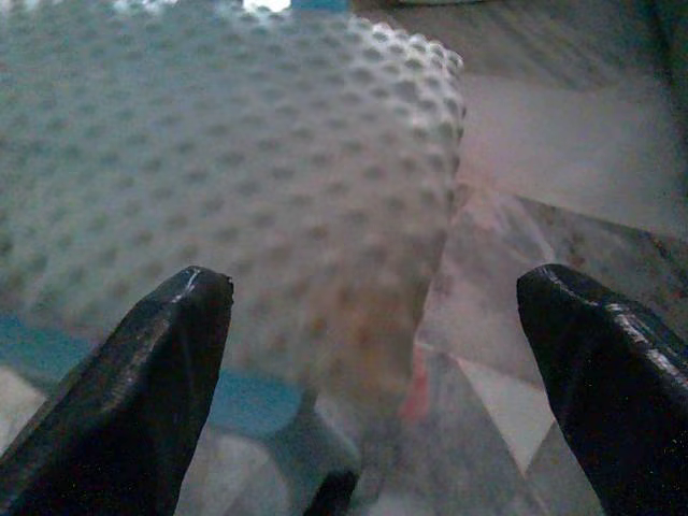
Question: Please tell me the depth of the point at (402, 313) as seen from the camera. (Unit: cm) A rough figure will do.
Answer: about 16 centimetres

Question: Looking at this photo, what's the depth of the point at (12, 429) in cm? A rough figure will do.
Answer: about 56 centimetres

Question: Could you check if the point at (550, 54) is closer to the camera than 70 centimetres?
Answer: nope

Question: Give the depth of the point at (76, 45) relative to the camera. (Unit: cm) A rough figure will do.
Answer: about 24 centimetres

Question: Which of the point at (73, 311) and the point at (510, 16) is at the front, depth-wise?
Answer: the point at (73, 311)

